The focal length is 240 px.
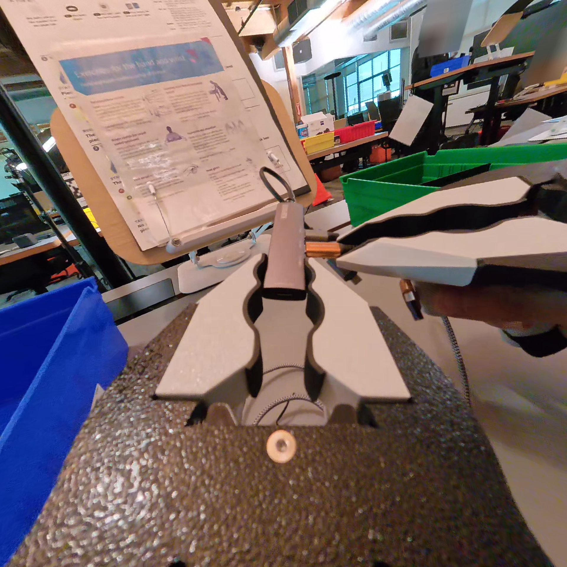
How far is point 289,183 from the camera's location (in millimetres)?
404

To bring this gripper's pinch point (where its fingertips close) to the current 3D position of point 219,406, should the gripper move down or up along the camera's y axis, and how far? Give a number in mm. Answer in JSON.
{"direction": "down", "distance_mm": 46}

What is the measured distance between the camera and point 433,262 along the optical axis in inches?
4.34

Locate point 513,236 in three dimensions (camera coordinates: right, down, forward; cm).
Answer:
(10.0, -2.1, 10.4)

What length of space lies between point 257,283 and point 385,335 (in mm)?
57

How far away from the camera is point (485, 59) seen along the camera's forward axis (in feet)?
9.52

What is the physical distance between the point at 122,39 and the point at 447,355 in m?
0.57

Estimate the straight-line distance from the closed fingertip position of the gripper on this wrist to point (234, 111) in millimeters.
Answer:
360

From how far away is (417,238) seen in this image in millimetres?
119

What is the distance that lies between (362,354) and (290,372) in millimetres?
170

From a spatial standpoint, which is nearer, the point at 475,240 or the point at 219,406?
the point at 219,406

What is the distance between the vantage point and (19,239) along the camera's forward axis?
126.9cm

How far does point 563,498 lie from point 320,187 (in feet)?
11.91

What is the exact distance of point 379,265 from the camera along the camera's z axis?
12.5 cm

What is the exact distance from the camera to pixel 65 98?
30.7 cm

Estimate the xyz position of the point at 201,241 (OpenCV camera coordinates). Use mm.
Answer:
(-118, -60, 341)

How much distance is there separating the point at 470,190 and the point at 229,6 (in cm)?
656.0

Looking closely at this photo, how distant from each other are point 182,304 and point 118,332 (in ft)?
0.34

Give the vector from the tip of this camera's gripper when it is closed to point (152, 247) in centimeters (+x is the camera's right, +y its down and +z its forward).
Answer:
(-17.6, -3.4, 16.8)

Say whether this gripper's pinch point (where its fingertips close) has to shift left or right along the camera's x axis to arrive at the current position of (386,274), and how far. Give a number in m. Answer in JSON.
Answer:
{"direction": "right", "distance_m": 0.055}

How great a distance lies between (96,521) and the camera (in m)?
0.04

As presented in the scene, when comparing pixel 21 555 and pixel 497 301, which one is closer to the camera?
pixel 21 555

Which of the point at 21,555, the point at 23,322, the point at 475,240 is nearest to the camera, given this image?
the point at 21,555

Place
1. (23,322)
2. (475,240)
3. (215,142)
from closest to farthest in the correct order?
(475,240)
(23,322)
(215,142)

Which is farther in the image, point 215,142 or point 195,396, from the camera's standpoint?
point 215,142

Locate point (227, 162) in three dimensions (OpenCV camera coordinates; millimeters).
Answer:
(-88, -189, 372)

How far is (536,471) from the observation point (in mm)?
136
